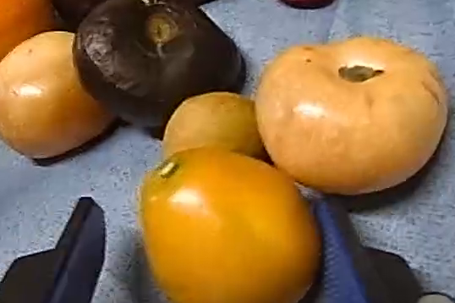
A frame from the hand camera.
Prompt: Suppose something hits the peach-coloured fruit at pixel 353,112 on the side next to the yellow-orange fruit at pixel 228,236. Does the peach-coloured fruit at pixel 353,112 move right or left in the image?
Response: right

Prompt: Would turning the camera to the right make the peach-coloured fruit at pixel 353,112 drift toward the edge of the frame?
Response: no

